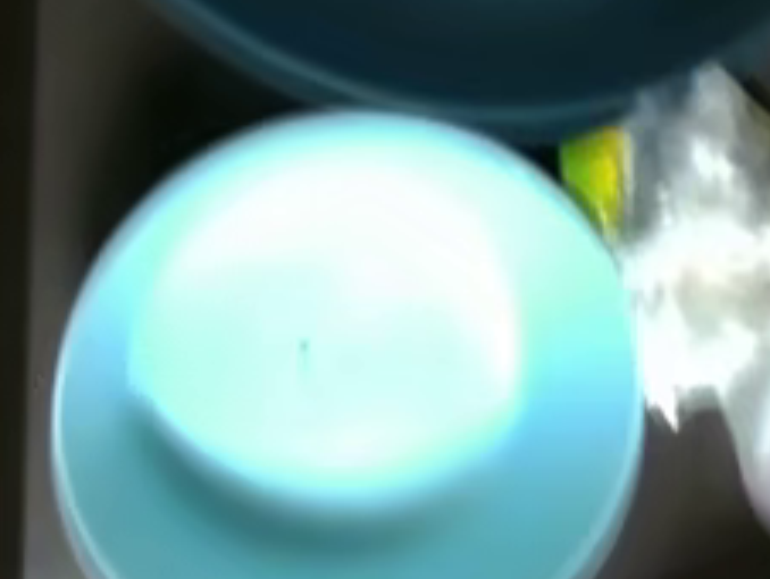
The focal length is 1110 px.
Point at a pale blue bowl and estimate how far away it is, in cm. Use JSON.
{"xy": [339, 573], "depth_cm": 25.3}
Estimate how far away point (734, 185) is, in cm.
24.1
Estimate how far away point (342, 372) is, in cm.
25.8
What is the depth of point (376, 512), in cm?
26.2
